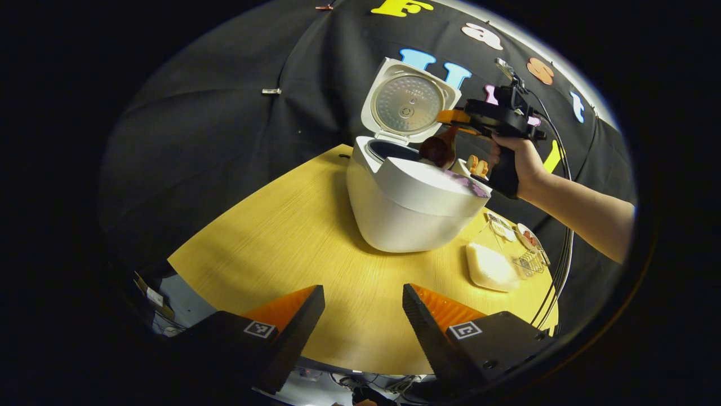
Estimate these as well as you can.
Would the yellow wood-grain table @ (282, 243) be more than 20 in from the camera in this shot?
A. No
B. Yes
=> A
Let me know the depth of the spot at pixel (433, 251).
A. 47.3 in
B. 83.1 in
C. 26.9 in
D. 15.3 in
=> D
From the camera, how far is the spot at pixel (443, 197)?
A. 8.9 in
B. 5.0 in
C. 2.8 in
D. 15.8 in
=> A
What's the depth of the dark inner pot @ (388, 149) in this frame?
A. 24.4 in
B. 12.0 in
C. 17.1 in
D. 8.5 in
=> C
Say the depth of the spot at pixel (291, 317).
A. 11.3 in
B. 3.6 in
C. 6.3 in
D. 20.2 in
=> B
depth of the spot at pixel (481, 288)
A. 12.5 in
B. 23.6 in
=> A
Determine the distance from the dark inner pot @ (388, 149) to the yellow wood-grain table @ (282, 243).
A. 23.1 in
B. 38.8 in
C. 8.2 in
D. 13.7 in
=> D
